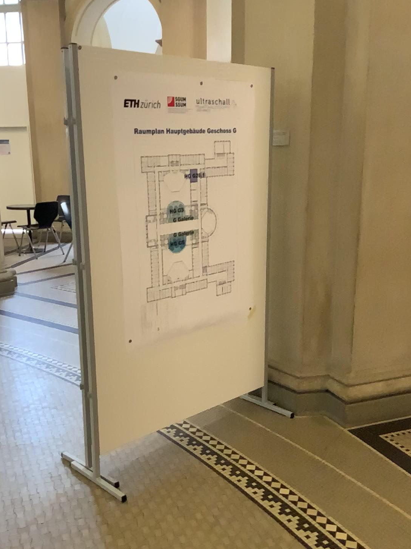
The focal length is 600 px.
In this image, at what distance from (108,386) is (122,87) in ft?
4.37

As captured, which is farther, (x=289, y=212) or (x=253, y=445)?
(x=289, y=212)

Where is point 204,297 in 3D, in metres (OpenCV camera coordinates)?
(0.00, 0.12, 3.17)

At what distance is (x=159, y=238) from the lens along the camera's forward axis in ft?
9.44

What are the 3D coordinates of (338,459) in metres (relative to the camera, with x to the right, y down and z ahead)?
(0.67, 0.93, 3.01)

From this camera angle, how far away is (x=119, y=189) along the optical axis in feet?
8.78

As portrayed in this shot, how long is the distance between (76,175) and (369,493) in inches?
75.5

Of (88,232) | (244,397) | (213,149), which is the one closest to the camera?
(88,232)

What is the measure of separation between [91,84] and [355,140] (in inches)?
59.5

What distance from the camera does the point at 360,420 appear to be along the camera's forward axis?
3408mm

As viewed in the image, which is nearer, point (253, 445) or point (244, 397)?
point (253, 445)

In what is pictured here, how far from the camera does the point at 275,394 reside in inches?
143

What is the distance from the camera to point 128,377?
2862 millimetres

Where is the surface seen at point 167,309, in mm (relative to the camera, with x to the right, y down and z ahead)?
(-187, 171, 2984)

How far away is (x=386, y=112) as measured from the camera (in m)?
3.21

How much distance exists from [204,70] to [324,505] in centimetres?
209

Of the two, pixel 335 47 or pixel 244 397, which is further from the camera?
pixel 244 397

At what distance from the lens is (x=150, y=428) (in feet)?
10.1

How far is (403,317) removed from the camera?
3537 millimetres

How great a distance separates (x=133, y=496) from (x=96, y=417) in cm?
40

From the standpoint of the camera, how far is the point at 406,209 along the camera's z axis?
3401mm

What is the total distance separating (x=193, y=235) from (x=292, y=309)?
89cm

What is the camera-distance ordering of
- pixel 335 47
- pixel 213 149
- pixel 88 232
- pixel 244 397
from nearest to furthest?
pixel 88 232
pixel 213 149
pixel 335 47
pixel 244 397
